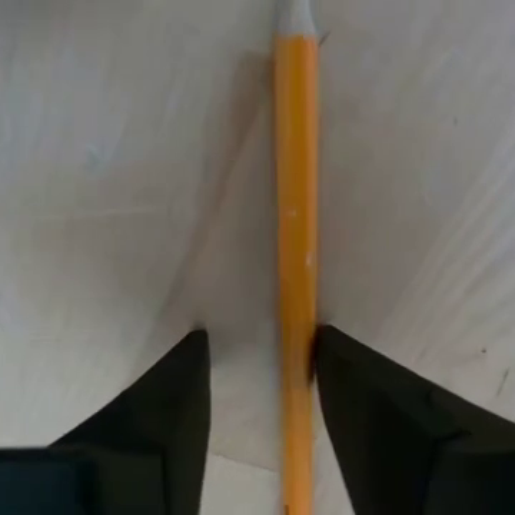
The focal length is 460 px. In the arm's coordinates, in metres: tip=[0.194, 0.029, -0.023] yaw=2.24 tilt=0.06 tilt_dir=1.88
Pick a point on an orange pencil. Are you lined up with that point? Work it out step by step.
Orange pencil: pixel (296, 215)
Spot straight below the gripper: (258, 343)
Gap right in the picture ≈ 0.002 m
Gap up in the picture ≈ 0.037 m
Picture right, in the arm's axes = (cos(yaw), sin(yaw)) = (cos(2.24), sin(2.24)) = (-0.620, 0.784)
Picture up, in the arm's axes = (-sin(yaw), cos(yaw)) = (-0.784, -0.620)
Move = gap right × picture right + gap up × picture up = 0.002 × (-0.620, 0.784) + 0.037 × (-0.784, -0.620) = (-0.030, -0.021) m
New position = tip + move = (0.194, 0.029) + (-0.030, -0.021) = (0.164, 0.008) m
Length of the move = √((-0.030)² + (-0.021)²) = 0.037 m
Lined up (within 0.02 m)? 0.037 ≥ 0.02, so no
